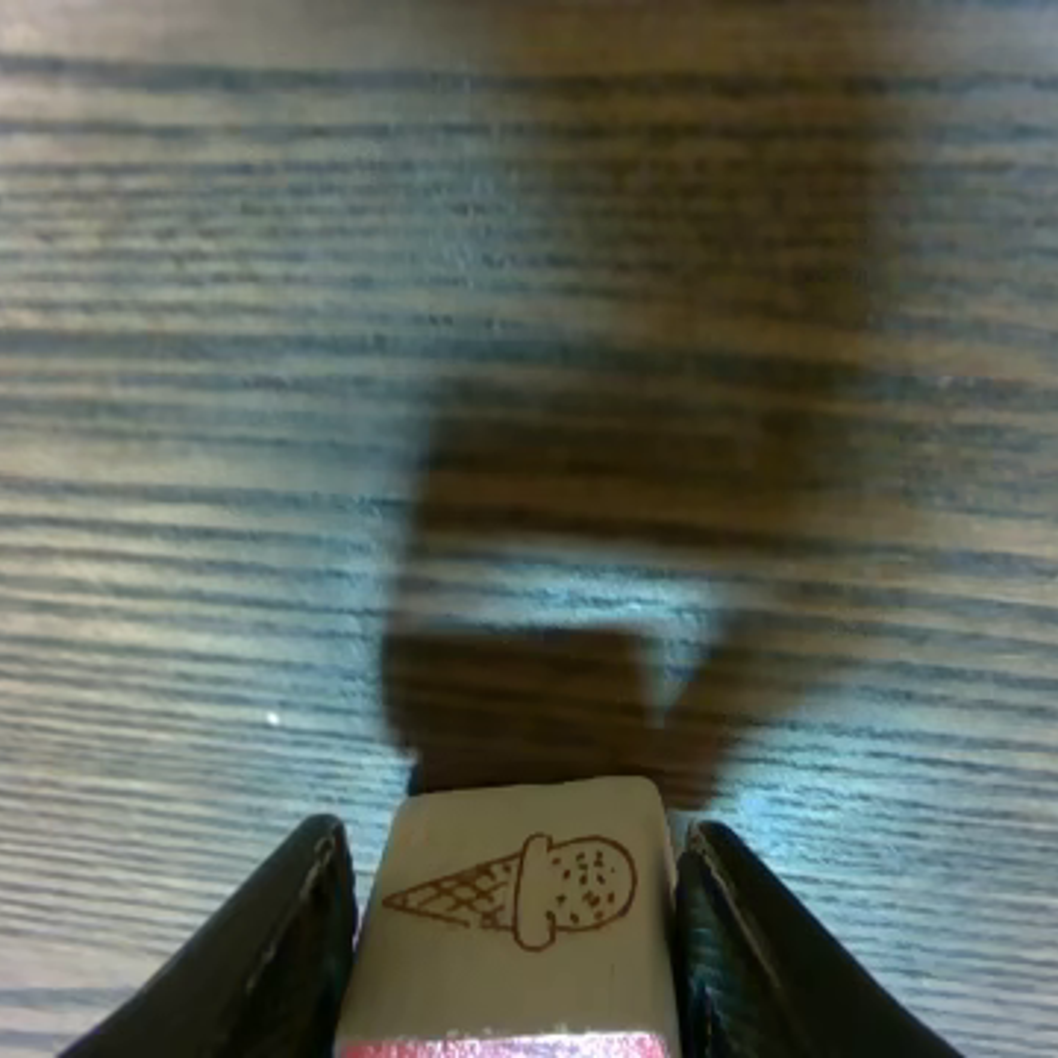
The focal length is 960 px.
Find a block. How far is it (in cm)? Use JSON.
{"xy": [512, 965], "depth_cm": 8.1}
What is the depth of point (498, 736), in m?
0.104
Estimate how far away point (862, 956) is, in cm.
11.2
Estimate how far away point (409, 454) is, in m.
0.090
